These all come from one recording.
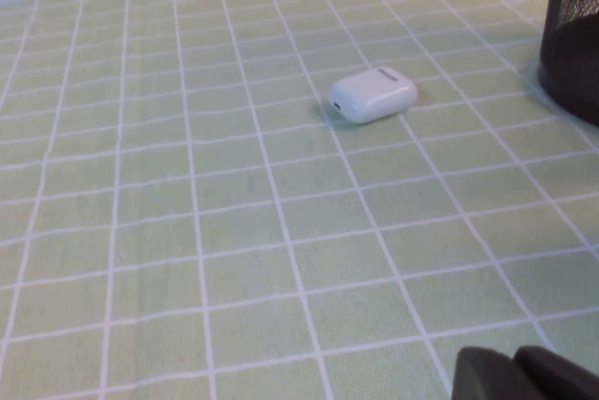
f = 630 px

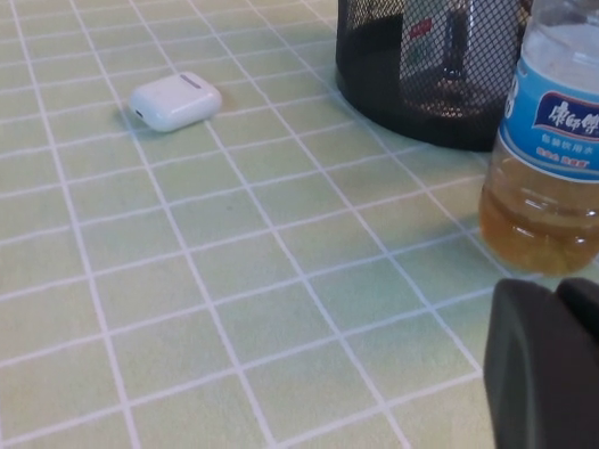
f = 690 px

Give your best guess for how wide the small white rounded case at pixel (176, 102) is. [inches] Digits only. 2.1
